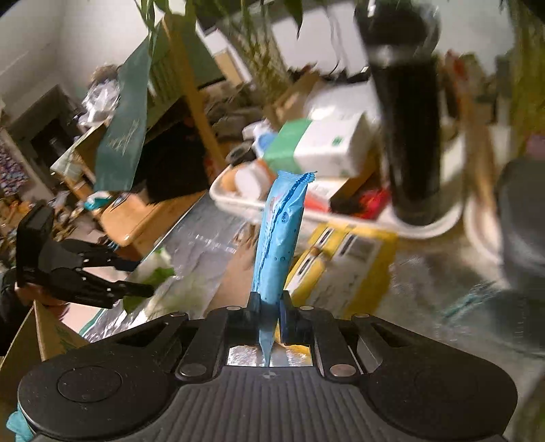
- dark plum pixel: No dark plum in view.
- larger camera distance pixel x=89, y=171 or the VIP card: Not in the image.
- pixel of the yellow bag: x=344, y=262
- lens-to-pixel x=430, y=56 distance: 5 inches.
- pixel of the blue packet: x=281, y=238
